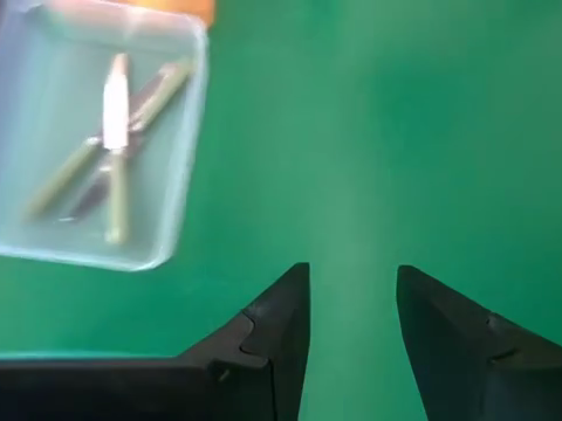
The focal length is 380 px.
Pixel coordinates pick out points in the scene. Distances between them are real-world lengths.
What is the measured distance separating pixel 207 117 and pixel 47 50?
7.39 inches

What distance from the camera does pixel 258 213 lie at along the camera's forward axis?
0.42 meters

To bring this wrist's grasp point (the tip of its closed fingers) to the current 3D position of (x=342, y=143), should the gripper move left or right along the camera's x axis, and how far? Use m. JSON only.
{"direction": "right", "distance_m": 0.050}

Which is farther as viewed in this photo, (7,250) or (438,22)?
(438,22)

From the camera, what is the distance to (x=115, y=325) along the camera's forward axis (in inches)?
15.54

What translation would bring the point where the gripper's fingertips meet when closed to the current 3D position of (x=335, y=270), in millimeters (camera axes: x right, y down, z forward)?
(38, 45, 298)

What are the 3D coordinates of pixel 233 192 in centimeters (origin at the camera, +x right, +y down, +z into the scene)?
(-5.0, -2.0, 42.2)

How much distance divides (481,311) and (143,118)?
16.65 inches

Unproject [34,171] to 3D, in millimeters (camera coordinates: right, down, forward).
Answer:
(-255, -41, 421)

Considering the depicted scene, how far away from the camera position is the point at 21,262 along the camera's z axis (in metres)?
0.41

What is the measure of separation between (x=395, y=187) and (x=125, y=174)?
29.5cm

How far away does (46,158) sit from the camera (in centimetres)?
42.5

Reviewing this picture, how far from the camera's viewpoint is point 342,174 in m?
0.43

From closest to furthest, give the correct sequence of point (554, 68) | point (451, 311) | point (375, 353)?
point (451, 311) → point (375, 353) → point (554, 68)

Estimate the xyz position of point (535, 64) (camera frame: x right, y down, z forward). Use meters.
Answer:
(0.329, -0.189, 0.457)

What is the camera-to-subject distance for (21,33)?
0.41m

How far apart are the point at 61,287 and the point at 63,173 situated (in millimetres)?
116

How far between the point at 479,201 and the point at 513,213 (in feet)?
0.14

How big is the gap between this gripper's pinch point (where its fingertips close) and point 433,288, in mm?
27

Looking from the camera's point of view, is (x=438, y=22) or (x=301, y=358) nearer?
(x=301, y=358)

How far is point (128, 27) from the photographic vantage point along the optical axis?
16.83 inches

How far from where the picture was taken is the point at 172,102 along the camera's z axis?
1.446 feet

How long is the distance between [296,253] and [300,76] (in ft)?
0.68

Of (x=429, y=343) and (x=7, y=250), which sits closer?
(x=429, y=343)

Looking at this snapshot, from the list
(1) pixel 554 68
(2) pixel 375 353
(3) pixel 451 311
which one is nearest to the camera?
(3) pixel 451 311

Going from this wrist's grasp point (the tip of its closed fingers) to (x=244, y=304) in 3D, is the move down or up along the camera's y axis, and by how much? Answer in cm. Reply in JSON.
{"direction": "down", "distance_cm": 7.8}

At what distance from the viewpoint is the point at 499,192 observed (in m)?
0.42
